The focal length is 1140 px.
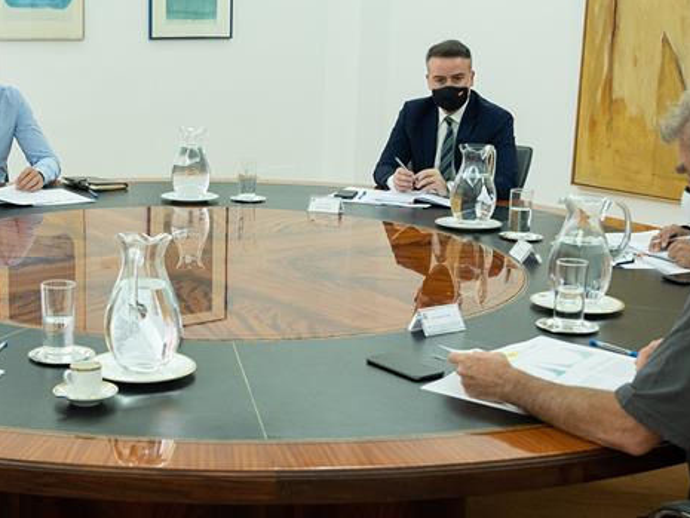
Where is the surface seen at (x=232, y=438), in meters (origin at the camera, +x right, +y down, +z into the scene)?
(-0.18, 0.29, 1.80)

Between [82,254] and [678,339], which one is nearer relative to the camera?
[678,339]

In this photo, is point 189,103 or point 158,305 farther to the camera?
point 189,103

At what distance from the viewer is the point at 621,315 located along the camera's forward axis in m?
2.61

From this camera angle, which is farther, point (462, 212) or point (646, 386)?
point (462, 212)

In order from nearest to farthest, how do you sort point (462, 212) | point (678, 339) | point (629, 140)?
point (678, 339) → point (462, 212) → point (629, 140)

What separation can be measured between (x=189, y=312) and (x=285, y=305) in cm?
23

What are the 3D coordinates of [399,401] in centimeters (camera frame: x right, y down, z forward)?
(9, 25, 201)

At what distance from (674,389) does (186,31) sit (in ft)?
17.1

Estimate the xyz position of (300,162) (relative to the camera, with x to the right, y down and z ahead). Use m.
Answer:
(-0.29, -0.62, 7.28)

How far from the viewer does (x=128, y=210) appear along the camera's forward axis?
11.9ft

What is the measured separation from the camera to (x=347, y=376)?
2.13 meters

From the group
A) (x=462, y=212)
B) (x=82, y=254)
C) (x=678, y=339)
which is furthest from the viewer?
(x=462, y=212)

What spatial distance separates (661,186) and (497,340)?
146 inches

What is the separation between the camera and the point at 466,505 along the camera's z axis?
3.27 m

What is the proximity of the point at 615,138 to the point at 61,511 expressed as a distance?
423 cm

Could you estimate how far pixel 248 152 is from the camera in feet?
23.1

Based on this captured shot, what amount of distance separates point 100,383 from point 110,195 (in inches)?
82.8

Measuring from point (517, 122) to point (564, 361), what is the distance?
4.50 metres

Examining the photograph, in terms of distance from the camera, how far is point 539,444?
1884 millimetres

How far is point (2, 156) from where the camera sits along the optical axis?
439 cm

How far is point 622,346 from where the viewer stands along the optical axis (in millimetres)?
2365

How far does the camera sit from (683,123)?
2.04 m
